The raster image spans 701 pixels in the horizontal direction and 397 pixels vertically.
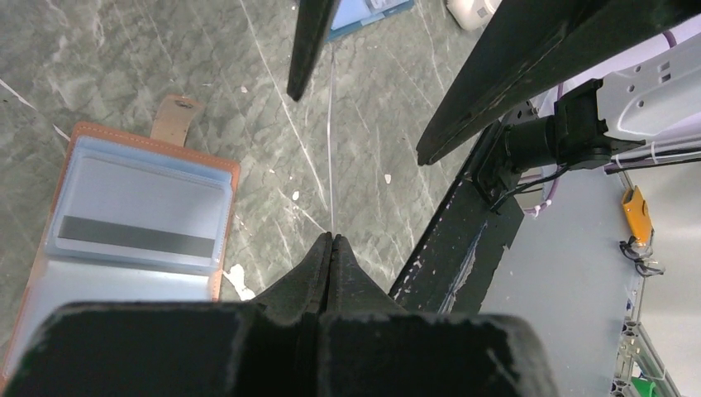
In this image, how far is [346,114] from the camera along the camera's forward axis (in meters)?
0.34

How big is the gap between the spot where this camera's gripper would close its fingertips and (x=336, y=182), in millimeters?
183

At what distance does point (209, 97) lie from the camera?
27.0cm

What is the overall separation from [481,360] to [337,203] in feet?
0.97

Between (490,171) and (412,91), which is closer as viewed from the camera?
(412,91)

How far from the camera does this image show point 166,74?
0.25 metres

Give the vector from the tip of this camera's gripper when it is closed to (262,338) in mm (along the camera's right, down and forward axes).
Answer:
(-4, -2, -109)

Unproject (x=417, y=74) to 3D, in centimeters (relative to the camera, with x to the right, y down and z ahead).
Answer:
(7.9, -14.6, 41.1)

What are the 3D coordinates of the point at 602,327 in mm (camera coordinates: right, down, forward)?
(437, 220, 611)

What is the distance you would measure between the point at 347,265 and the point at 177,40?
242mm

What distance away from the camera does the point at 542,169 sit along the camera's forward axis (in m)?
0.52

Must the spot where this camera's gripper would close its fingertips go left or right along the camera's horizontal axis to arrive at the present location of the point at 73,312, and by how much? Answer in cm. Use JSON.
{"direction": "left", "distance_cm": 2.1}

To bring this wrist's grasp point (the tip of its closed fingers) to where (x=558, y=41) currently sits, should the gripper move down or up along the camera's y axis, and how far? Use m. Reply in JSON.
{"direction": "up", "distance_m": 0.055}

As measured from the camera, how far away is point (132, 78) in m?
0.24

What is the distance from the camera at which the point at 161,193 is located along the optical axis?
23.1cm

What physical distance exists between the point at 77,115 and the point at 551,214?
59.2 cm

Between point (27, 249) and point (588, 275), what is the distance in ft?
2.37

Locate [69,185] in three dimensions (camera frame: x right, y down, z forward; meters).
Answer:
(-0.162, -0.009, 0.204)

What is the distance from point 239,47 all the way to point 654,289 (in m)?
1.06

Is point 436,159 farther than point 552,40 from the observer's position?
Yes

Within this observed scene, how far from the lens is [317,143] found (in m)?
0.32

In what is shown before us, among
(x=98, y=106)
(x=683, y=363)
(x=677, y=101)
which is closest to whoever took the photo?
(x=98, y=106)

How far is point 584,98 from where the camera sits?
383 millimetres

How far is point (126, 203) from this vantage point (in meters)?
0.22

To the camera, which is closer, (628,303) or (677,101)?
(677,101)

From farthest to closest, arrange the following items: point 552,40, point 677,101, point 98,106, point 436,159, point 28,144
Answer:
point 677,101 → point 98,106 → point 28,144 → point 436,159 → point 552,40

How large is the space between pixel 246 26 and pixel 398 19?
18.7 centimetres
